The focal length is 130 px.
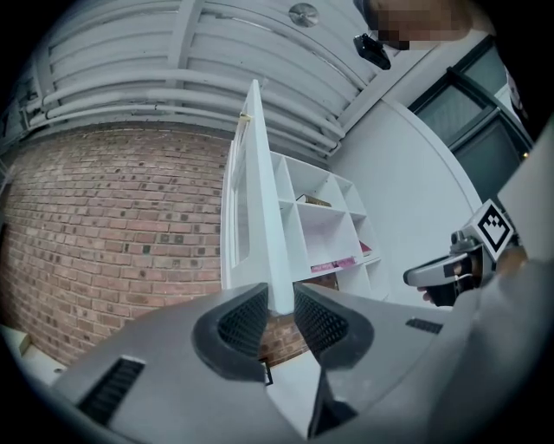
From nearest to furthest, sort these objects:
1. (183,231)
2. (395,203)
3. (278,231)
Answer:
(278,231) → (183,231) → (395,203)

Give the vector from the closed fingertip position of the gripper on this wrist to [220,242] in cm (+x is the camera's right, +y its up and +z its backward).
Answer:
(-31.4, -6.2, -52.7)

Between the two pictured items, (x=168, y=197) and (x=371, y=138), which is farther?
(x=371, y=138)

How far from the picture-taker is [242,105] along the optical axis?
0.825m

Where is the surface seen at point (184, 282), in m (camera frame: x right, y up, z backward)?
(-0.428, -0.282, -0.483)

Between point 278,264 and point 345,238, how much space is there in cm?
75.9

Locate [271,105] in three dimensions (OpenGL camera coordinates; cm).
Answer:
(-7.3, 102.1, -94.1)

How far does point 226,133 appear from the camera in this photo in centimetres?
100.8

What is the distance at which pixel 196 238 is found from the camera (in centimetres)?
58.6

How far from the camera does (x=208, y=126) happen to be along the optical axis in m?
0.946

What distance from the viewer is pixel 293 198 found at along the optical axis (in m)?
0.583

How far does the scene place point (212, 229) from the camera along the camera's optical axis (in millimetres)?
646

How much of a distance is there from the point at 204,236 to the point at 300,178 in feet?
2.291

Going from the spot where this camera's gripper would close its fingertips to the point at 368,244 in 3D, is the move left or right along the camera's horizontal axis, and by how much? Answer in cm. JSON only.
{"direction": "right", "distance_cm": 64.8}

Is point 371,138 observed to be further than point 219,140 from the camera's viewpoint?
Yes

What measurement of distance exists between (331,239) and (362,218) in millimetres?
336

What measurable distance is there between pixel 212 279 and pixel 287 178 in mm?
612

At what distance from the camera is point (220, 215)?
0.695 meters

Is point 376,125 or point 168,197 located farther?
point 376,125

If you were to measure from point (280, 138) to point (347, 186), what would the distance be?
845mm

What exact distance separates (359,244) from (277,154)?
696mm

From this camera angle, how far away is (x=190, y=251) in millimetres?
550

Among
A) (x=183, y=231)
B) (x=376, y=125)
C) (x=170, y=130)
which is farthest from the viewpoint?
(x=376, y=125)

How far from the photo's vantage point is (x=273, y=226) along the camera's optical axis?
125 millimetres

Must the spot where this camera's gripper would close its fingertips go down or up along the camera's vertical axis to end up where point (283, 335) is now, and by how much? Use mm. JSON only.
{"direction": "down", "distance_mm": 565}

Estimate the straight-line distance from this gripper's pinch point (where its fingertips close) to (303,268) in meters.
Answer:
0.410

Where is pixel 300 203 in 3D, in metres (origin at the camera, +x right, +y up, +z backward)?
(0.097, 0.076, -0.588)
